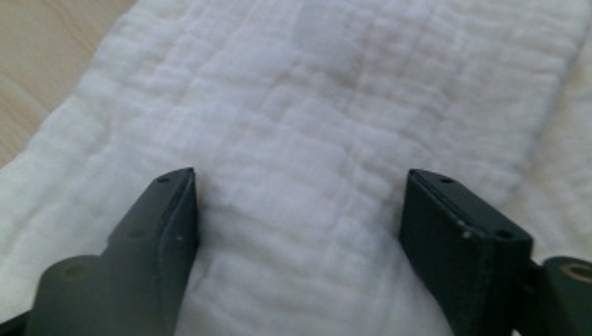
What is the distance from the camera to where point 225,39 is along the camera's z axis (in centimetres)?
14.7

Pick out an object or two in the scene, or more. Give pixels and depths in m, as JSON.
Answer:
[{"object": "cloth", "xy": [352, 124], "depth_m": 0.111}]

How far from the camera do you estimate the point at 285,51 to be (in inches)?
5.57

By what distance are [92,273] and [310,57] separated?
0.329 feet

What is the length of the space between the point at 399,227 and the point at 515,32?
98mm

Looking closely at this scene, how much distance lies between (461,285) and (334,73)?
0.241ft

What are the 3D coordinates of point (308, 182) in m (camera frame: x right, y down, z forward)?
(0.003, 0.004, 0.098)

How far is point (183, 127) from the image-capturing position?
0.11m

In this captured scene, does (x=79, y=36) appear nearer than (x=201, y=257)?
No

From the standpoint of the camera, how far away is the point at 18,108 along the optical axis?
13.6 cm

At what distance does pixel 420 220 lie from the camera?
0.09m

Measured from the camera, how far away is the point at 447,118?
0.12m

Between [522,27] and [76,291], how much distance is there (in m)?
0.17

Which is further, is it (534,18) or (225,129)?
(534,18)

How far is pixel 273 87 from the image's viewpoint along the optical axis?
0.387ft

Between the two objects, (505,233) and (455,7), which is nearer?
(505,233)

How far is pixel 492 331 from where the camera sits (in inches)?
2.85

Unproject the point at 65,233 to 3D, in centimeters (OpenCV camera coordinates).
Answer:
(-5.7, 1.6, 8.9)
